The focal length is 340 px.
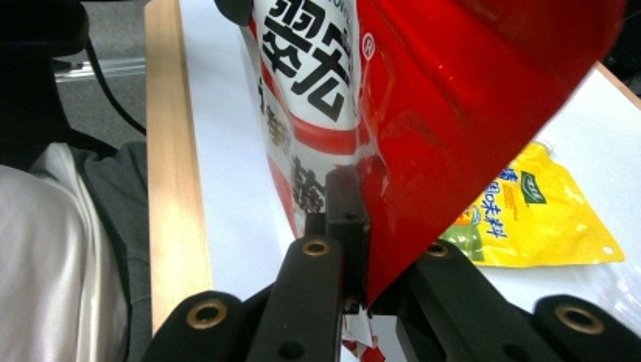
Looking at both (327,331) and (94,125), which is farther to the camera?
(94,125)

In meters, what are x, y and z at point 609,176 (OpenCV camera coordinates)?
(0.289, -0.005, 0.335)

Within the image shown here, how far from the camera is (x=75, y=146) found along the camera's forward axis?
37.7cm

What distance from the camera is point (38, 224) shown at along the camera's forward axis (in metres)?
0.27

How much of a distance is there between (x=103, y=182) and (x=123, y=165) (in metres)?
0.03

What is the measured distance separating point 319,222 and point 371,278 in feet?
0.06

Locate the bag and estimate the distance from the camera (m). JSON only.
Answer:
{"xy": [427, 111], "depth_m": 0.060}

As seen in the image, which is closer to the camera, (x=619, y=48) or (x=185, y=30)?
(x=185, y=30)

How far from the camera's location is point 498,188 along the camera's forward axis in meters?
0.29

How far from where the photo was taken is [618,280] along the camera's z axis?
27.8 cm

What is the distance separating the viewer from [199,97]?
36.3 centimetres

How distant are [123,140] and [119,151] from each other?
34.12 inches

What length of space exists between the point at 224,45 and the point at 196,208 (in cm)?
21.4

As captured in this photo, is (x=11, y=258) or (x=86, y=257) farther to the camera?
(x=86, y=257)

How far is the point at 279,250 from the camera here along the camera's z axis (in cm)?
27.6

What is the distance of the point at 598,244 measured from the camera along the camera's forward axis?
26.3cm

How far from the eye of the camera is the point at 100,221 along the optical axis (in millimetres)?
315

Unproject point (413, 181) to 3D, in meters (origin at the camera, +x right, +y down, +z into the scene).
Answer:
(0.018, 0.000, 0.065)
